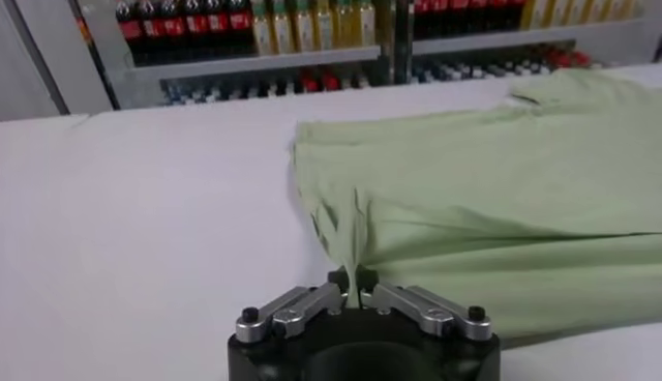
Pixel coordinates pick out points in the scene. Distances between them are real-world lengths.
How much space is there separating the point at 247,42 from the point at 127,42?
0.41m

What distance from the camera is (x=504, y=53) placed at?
49.88 inches

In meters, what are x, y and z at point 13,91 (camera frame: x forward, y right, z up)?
(1.839, -1.723, 0.565)

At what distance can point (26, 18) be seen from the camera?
5.437 ft

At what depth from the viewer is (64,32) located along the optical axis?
169.9cm

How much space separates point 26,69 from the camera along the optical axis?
5.844 ft

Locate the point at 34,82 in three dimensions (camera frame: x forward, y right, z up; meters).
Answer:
(1.821, -1.597, 0.611)

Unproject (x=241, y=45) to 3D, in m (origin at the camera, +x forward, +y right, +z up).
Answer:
(1.225, -0.324, 0.543)

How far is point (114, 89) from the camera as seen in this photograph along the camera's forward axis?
3.904 feet

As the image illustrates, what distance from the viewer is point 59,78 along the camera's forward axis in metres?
1.83

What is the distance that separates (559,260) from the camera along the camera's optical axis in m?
0.34

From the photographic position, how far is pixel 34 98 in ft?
6.15

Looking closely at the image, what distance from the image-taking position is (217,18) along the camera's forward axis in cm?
115.0
